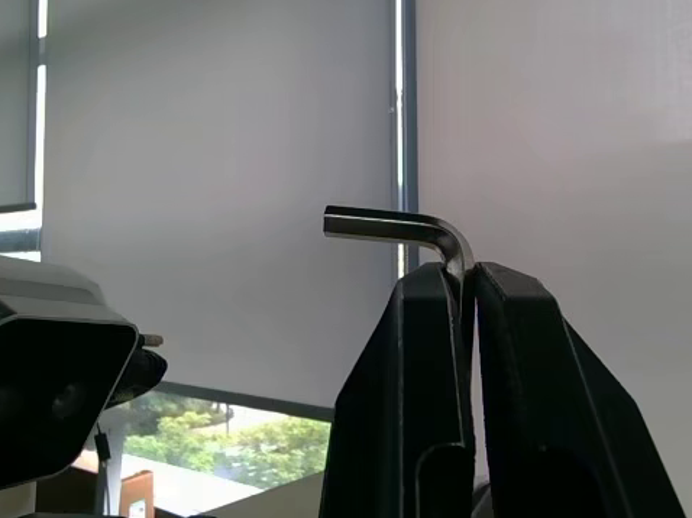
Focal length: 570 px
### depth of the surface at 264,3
About 34.6 in.

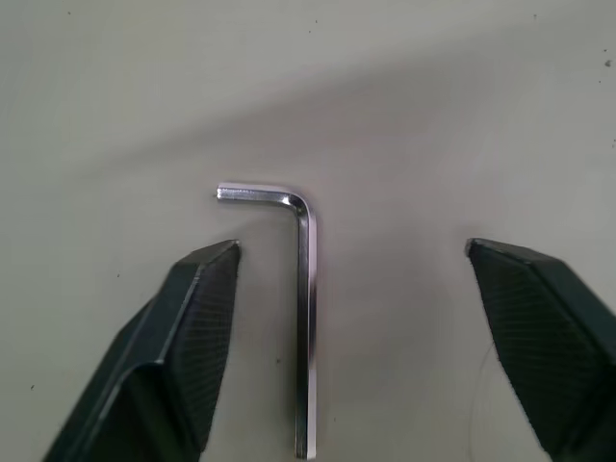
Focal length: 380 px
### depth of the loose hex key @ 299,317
About 4.0 in.

